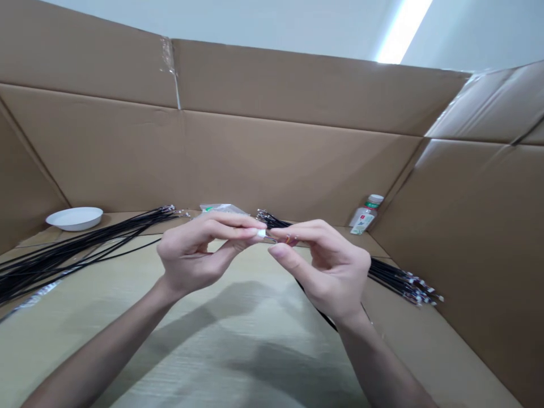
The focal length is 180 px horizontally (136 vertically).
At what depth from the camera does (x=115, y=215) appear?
59.2cm

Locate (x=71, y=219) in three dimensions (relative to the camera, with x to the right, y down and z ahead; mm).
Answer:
(-553, 57, 456)

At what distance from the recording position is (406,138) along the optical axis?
0.562 m

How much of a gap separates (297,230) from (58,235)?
2.247ft

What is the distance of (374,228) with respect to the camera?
0.702 meters

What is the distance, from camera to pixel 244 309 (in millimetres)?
349

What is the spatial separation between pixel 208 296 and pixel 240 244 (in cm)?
31.8

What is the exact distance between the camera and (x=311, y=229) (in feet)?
0.536

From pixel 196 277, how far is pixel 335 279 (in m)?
0.120

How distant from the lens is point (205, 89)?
50.0 centimetres

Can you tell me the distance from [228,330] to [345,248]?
331 mm

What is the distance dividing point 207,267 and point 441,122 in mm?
726

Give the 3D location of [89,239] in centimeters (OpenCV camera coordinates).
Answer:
(-50.3, 13.2, 45.7)

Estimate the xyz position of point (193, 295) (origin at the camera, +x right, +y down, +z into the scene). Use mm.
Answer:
(-169, 263, 365)

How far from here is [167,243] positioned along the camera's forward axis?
0.446 feet

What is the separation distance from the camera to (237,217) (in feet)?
0.508

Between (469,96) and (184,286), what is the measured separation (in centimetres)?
77.5

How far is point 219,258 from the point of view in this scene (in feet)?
0.501
